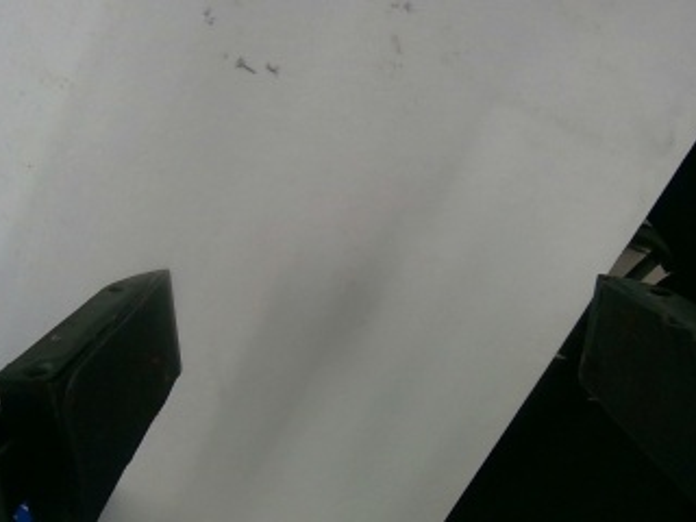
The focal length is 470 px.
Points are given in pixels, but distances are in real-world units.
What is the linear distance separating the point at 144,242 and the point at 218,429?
0.305 feet

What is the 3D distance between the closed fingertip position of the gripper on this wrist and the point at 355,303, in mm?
103

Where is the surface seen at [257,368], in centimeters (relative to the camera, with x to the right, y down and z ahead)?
(-4.2, 4.9, 21.5)

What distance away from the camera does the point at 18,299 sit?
0.193 metres

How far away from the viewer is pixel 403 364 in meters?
0.226

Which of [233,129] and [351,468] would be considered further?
[351,468]

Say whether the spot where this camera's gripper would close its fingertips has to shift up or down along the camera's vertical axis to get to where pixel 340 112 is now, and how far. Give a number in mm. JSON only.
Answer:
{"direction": "up", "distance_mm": 70}

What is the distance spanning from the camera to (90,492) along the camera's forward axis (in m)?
0.063

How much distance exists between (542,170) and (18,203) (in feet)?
0.736

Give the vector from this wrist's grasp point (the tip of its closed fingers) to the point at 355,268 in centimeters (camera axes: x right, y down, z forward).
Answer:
(-0.2, -0.4, 9.9)

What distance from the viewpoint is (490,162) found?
0.213 metres

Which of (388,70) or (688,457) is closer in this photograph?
(688,457)

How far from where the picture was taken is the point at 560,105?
0.212 meters

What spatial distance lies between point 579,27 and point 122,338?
0.725 ft

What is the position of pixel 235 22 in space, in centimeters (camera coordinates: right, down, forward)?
(-4.4, -9.4, 18.4)

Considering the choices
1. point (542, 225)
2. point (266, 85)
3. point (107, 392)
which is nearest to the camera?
point (107, 392)

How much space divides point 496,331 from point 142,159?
0.581 feet

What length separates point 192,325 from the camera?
20.7 centimetres

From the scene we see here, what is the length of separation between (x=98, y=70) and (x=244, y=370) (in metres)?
0.138

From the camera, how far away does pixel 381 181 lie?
0.207 m

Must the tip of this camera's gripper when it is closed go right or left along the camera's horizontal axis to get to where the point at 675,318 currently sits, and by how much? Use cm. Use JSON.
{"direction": "right", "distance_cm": 4.5}

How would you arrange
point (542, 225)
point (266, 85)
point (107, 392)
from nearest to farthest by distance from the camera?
point (107, 392) < point (266, 85) < point (542, 225)

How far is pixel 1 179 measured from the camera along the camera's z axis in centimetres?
18.2

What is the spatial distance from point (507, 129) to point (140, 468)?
0.750 ft

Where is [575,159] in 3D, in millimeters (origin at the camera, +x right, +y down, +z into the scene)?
(103, -46, 218)

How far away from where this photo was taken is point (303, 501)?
233 mm
